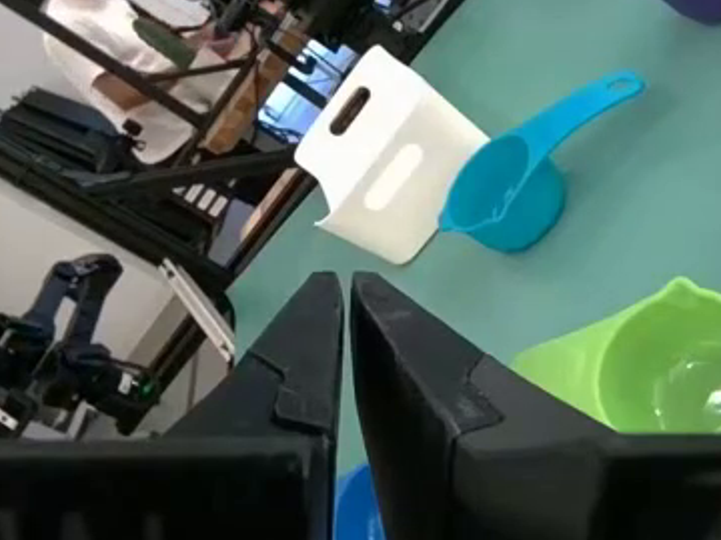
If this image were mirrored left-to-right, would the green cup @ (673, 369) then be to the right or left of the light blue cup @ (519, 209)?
Left.
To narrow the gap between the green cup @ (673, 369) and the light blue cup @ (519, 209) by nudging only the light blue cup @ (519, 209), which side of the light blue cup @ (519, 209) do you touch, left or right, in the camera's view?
Left.
